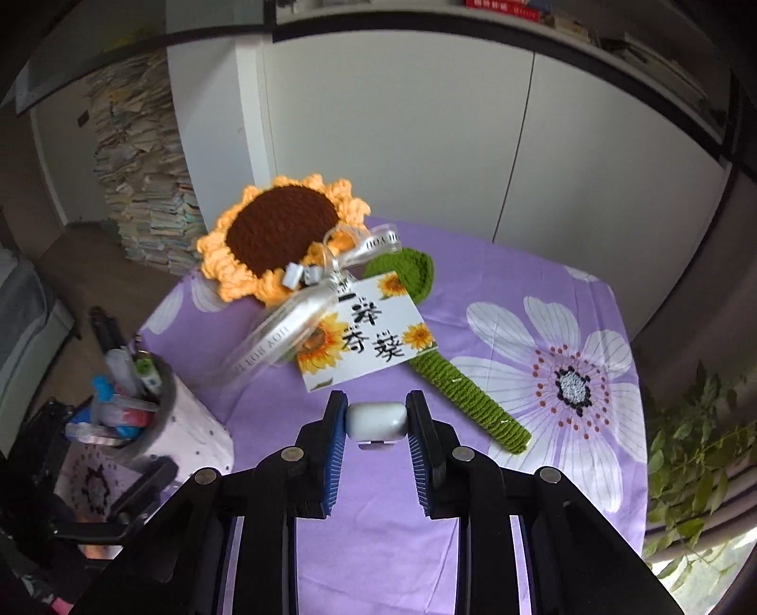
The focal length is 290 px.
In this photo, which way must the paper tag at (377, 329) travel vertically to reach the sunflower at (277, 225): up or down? up
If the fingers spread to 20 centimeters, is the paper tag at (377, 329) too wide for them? no
